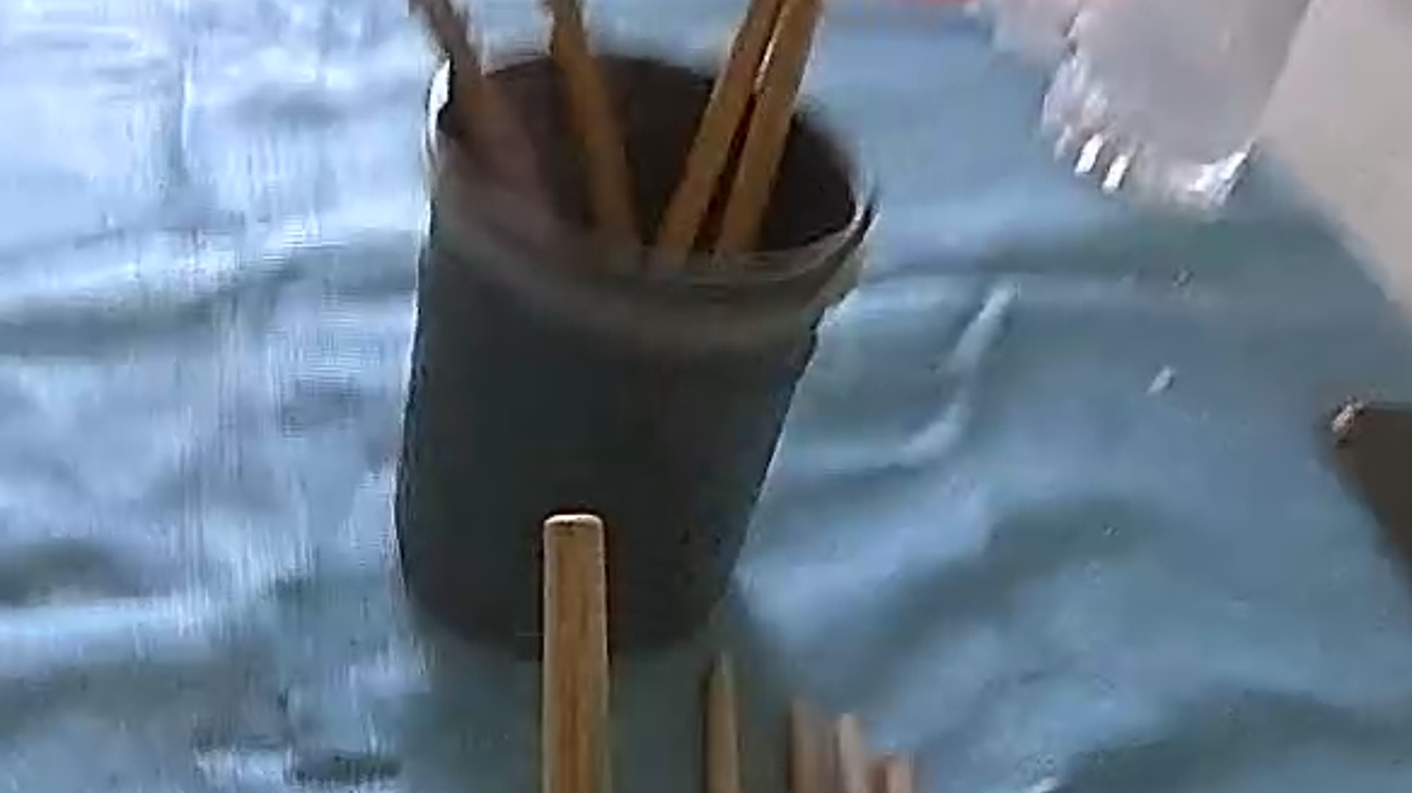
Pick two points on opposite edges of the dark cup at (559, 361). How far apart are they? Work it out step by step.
Real span ≈ 6.9 cm
Opposite edges: (416, 330), (787, 410)
Span in the image = √((787 − 416)² + (410 − 330)²) = 380 px
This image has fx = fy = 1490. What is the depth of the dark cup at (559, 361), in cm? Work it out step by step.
Depth = focal length × real span / span in the image = 1490 × 6.9 / 380 = 27.1 cm
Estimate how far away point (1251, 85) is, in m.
0.476
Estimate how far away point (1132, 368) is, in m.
0.417
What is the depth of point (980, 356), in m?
0.403
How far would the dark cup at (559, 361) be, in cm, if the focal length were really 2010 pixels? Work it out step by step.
Depth = focal length × real span / span in the image = 2010 × 6.9 / 380 = 36.5 cm
